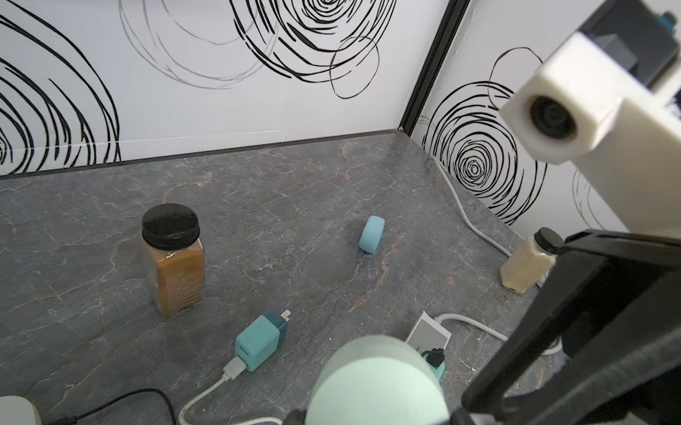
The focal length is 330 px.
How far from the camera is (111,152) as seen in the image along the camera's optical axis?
1.660ft

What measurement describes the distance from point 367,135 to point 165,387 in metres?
0.59

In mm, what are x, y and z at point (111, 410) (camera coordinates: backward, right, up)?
(-281, -187, -154)

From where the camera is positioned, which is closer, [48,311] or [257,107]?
[48,311]

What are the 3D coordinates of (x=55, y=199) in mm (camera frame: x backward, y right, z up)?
(-417, -325, 12)

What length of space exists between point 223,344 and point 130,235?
171mm

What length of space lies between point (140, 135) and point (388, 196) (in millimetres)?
396

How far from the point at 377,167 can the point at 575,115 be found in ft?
1.85

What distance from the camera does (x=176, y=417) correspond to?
0.29 m

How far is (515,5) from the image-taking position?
62.2 cm

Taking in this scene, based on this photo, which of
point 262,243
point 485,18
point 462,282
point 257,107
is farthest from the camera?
point 485,18

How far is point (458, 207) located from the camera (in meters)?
0.65

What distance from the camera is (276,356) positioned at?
0.34 metres

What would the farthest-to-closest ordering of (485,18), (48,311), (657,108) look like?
(485,18) → (48,311) → (657,108)

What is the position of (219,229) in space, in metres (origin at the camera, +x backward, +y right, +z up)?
(-0.445, -0.154, -0.022)

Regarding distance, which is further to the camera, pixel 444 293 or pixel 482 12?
pixel 482 12

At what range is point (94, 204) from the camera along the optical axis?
424mm

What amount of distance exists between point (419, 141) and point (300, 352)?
65.0 centimetres

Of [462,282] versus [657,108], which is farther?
[462,282]

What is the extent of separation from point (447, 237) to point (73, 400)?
0.51 meters

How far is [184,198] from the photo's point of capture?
0.47 m

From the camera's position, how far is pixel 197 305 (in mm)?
365

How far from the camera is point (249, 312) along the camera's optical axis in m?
0.37
